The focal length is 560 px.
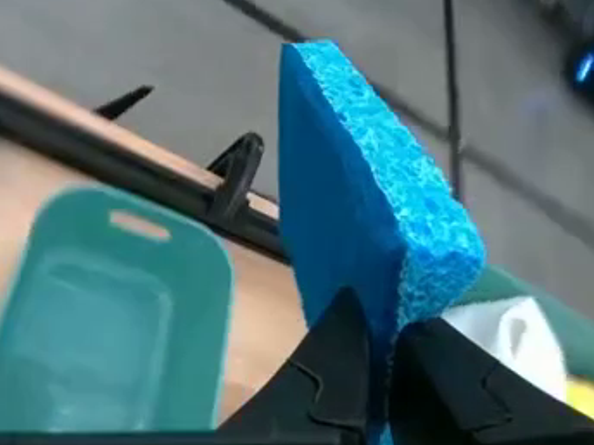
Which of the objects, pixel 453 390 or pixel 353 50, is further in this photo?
pixel 353 50

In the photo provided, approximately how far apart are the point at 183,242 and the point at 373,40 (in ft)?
7.057

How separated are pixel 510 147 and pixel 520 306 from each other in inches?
97.25

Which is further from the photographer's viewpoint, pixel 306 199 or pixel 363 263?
pixel 306 199

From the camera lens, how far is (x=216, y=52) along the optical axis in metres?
1.723

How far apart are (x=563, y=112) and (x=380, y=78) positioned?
1577mm

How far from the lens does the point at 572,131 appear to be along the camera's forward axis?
3150mm

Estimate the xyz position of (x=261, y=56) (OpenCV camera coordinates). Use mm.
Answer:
(-113, -544, 1835)

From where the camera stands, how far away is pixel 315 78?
0.417 feet

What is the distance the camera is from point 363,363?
2.88 inches

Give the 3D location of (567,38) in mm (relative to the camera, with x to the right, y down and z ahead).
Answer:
(1841, -1252, 3689)

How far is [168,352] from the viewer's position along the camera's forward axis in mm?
324

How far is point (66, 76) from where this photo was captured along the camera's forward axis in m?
1.382

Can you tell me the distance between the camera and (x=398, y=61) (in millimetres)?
2340

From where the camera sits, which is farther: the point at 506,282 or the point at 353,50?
the point at 353,50

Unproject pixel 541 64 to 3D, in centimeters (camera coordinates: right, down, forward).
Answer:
(148.4, -95.9, 330.2)

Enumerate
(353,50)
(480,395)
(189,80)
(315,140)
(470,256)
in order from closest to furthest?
(480,395) → (470,256) → (315,140) → (189,80) → (353,50)

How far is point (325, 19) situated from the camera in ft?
7.040

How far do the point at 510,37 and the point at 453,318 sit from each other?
3.241 meters

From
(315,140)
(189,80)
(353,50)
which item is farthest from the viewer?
(353,50)

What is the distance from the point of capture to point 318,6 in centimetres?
216.1

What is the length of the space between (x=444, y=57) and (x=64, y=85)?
5.924ft

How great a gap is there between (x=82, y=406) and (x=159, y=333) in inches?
2.24
